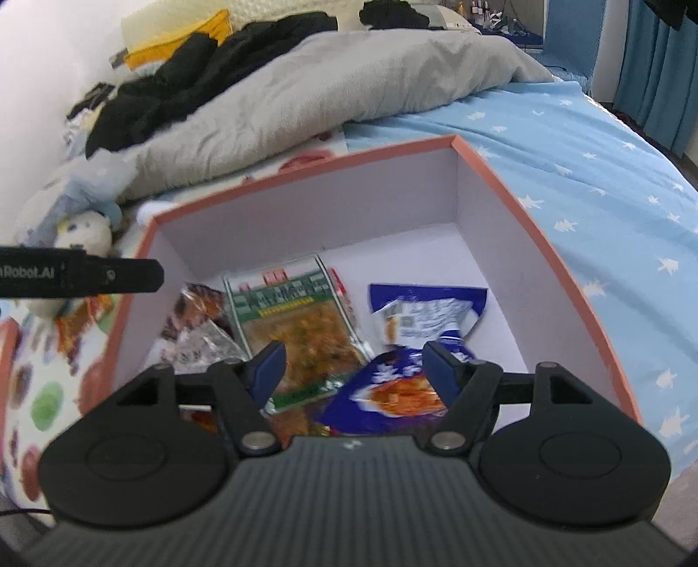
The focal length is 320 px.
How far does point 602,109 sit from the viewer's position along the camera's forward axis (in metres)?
0.54

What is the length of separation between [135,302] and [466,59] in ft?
2.23

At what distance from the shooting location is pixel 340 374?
24.8 cm

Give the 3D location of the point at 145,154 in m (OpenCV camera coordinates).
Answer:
(-0.389, -0.217, 0.488)

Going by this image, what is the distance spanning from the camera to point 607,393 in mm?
130

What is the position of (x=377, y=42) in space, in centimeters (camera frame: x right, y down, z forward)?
(5.3, -51.9, 60.2)

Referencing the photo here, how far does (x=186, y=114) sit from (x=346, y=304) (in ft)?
2.00

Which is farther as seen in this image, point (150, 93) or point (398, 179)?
point (150, 93)

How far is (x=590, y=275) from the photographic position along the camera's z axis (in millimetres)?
287

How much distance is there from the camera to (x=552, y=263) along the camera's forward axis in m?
0.18

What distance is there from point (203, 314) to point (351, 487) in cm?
27.3

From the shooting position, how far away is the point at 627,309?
25.1 centimetres

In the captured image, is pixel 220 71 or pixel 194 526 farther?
pixel 220 71

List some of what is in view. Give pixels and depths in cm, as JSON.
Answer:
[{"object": "brown-and-silver packet", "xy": [196, 331], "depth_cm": 26.8}, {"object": "green snack packet", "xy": [296, 322], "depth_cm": 28.3}, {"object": "blue snack packet", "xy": [419, 322], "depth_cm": 25.8}]

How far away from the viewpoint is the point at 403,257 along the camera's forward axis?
35.7 cm

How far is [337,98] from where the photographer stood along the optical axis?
483 millimetres

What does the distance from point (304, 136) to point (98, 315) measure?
17.70 inches

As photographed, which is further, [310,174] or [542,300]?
[310,174]
